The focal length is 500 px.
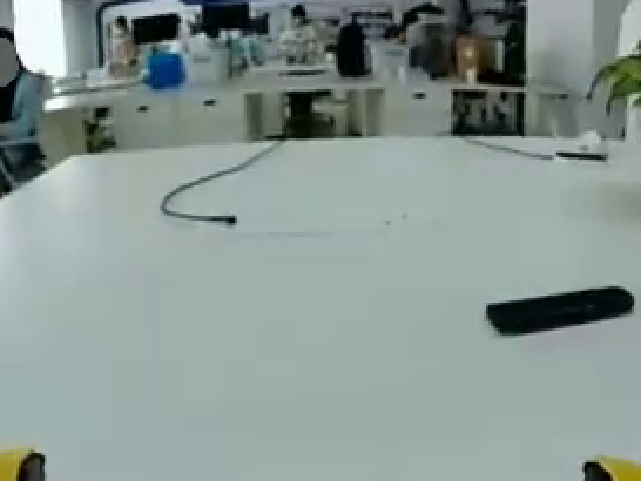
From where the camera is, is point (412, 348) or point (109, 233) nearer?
point (412, 348)

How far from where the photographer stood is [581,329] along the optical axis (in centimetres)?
38.6

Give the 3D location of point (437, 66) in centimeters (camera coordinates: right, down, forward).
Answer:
(80.3, -117.5, 316.6)

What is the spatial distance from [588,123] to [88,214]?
2.67m

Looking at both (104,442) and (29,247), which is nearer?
(104,442)

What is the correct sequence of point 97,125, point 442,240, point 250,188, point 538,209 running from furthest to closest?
point 97,125, point 250,188, point 538,209, point 442,240

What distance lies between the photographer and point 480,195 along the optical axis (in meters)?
0.73

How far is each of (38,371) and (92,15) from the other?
567.6 centimetres

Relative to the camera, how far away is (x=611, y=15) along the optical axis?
242.4 cm

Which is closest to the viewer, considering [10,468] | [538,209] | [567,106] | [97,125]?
[10,468]

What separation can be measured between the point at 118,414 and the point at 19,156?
2224 millimetres

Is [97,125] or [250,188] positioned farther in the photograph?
[97,125]

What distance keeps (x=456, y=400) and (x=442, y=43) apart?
10.665ft

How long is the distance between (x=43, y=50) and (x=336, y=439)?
5507mm

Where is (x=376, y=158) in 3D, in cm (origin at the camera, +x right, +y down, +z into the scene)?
(11.1, -16.1, 96.2)

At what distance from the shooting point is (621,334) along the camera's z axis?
1.212 feet

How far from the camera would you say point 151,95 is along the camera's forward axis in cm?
253.8

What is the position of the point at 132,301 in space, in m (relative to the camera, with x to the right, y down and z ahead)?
(-0.185, 0.062, 0.463)

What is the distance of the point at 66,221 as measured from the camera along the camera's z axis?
685 mm

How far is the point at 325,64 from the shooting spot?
3.64m

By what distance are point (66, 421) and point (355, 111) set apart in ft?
10.71

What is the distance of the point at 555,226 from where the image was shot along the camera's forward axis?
0.60 metres

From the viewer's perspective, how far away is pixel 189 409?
32.1 cm
